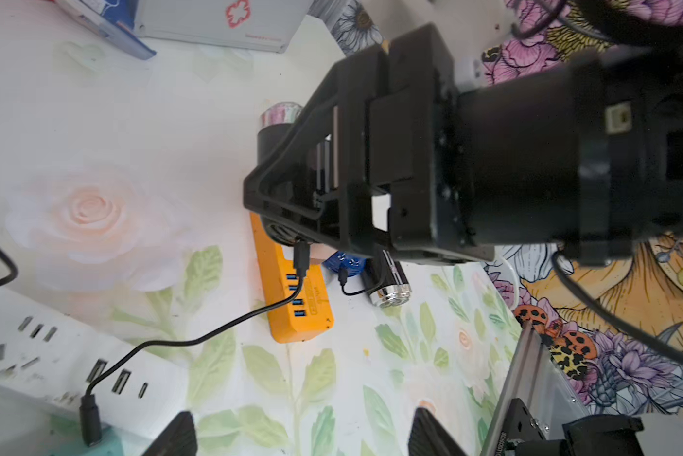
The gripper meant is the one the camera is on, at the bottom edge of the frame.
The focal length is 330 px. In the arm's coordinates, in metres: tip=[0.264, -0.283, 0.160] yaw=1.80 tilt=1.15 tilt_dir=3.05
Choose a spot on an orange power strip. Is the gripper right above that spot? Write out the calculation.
Orange power strip: at (302, 320)
Where the gripper would land: (161, 454)
Error right in the image: about 0.087 m
Error up in the image: about 0.093 m
Image right, in the arm's axes = (cos(yaw), sin(yaw)) = (cos(1.80), sin(1.80)) = (-0.227, 0.974)
Image up, in the arm's axes = (-sin(yaw), cos(yaw)) = (-0.974, -0.227)
Move = error right * image right + error up * image up = 0.087 * (-0.227, 0.974) + 0.093 * (-0.974, -0.227) = (-0.110, 0.064) m
New position = tip + move = (0.264, -0.283) + (-0.110, 0.064) = (0.154, -0.219) m
Distance to move = sqrt((-0.110)^2 + 0.064^2) = 0.127 m
Lined up (within 0.02 m)? 0.127 >= 0.02, so no
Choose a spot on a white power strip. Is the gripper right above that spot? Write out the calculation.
White power strip: at (0, 340)
Where the gripper would land: (161, 454)
Error right in the image: about -0.096 m
Error up in the image: about 0.044 m
Image right, in the arm's axes = (cos(yaw), sin(yaw)) = (cos(1.80), sin(1.80)) = (-0.227, 0.974)
Image up, in the arm's axes = (-sin(yaw), cos(yaw)) = (-0.974, -0.227)
Move = error right * image right + error up * image up = -0.096 * (-0.227, 0.974) + 0.044 * (-0.974, -0.227) = (-0.021, -0.103) m
New position = tip + move = (0.264, -0.283) + (-0.021, -0.103) = (0.243, -0.386) m
Distance to move = sqrt((-0.021)^2 + (-0.103)^2) = 0.105 m
Lined up (within 0.02 m)? 0.105 >= 0.02, so no
